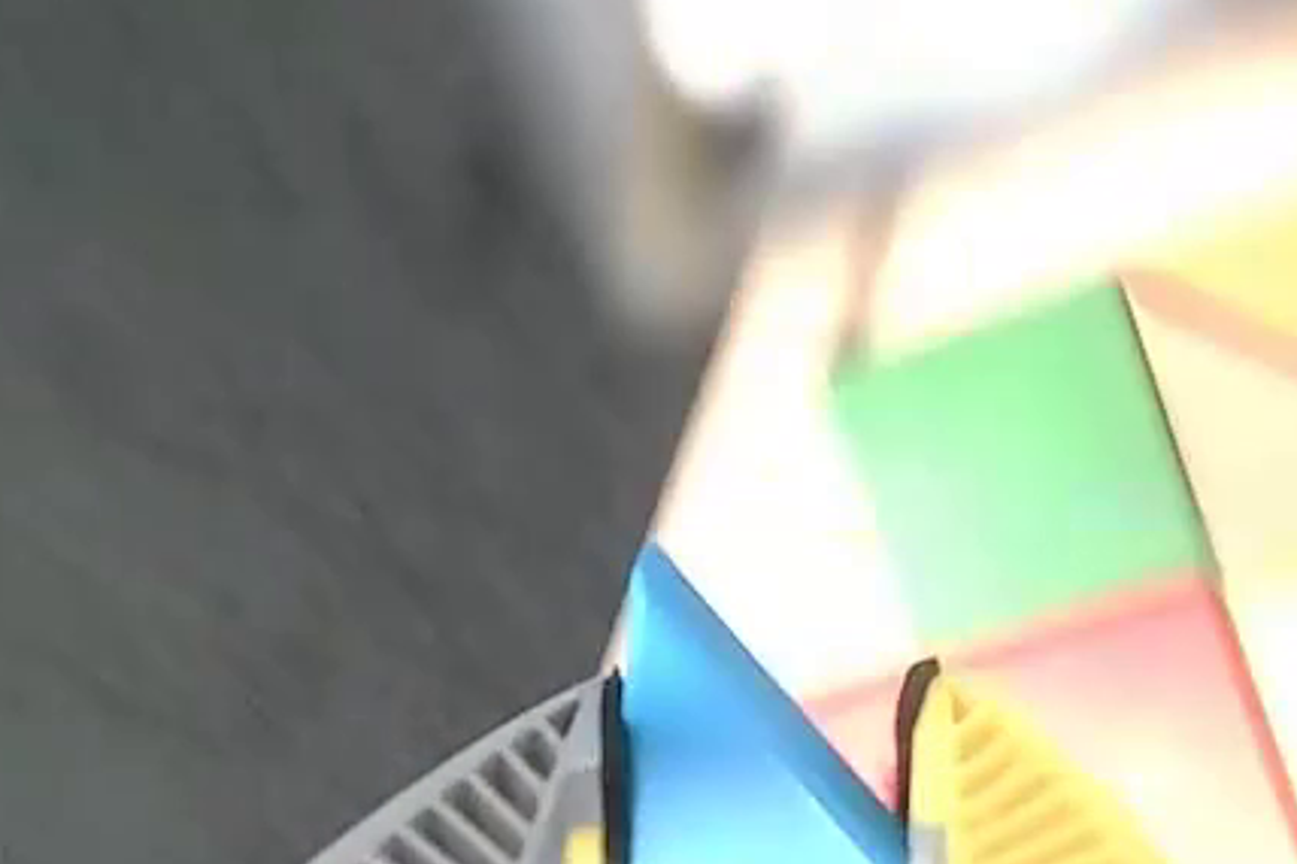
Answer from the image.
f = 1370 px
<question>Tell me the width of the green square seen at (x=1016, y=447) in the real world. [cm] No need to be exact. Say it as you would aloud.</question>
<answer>Three centimetres</answer>
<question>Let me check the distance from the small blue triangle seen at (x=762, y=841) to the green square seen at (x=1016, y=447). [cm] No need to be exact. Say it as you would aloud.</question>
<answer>Six centimetres</answer>
